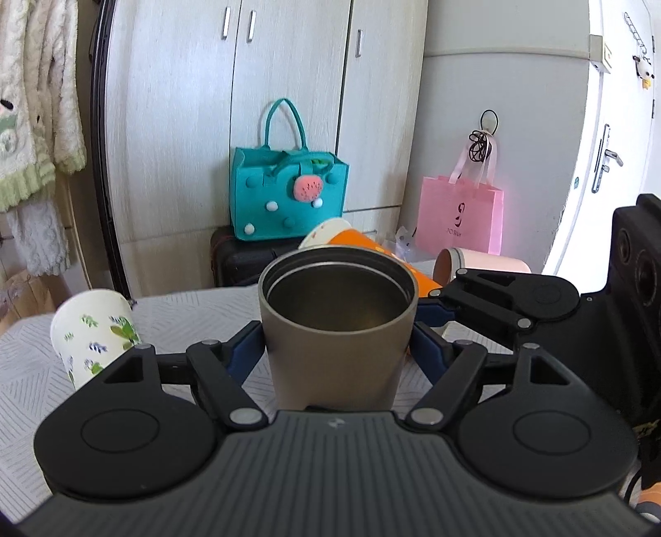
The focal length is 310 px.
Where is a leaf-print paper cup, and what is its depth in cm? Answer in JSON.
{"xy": [93, 331], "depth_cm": 13.5}
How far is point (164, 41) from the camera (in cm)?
53.8
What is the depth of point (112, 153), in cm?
59.6
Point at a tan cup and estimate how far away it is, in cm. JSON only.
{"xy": [338, 308], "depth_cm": 16.9}
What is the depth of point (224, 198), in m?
0.82
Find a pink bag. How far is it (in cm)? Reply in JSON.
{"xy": [460, 213], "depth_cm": 88.4}
